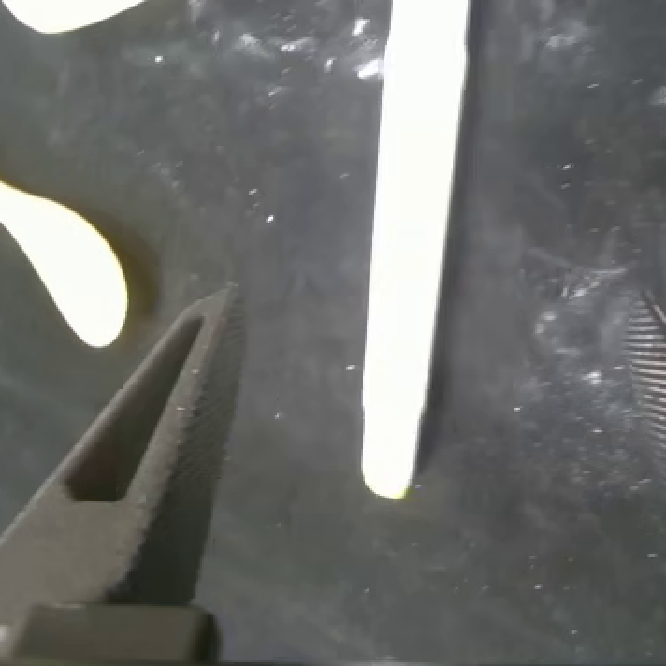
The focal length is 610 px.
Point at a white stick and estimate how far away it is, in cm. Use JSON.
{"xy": [440, 28], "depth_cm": 13.0}
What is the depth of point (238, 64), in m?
0.16
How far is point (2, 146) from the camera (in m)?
0.20
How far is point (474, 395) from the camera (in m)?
0.17
